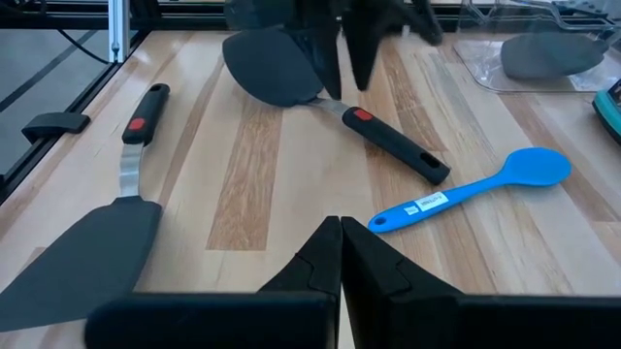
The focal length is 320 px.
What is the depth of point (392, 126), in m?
0.344
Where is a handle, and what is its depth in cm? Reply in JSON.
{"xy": [139, 131], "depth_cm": 29.3}
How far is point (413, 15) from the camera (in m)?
0.252
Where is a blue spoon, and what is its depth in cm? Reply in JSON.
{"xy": [536, 168], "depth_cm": 28.3}
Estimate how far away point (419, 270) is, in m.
0.066
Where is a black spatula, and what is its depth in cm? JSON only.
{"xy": [84, 271], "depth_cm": 19.4}
